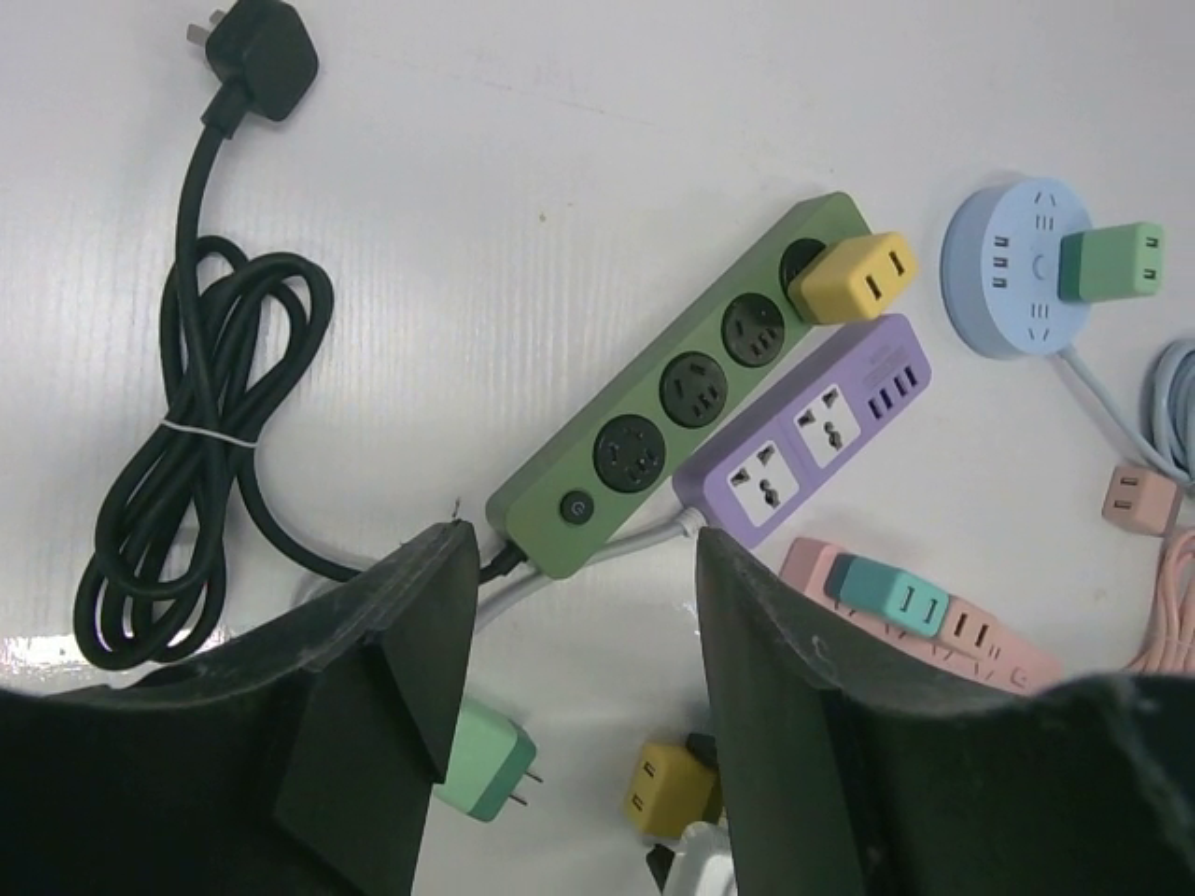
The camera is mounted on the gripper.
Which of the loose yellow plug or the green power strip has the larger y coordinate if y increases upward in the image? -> the green power strip
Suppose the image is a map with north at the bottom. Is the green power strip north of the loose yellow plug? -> no
